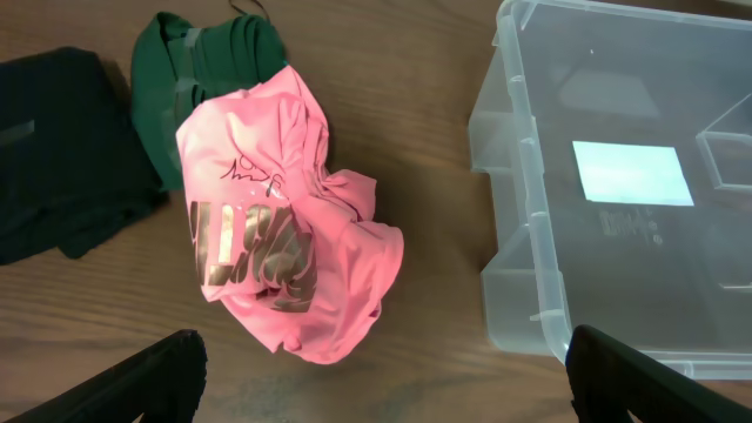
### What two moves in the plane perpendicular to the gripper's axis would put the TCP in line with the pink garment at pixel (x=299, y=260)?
54 millimetres left; 73 millimetres down

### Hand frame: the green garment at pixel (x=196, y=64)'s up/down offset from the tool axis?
41 millimetres up

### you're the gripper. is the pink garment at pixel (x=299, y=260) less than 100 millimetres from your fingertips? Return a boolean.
false

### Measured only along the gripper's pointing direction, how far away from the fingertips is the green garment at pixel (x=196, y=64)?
~299 millimetres

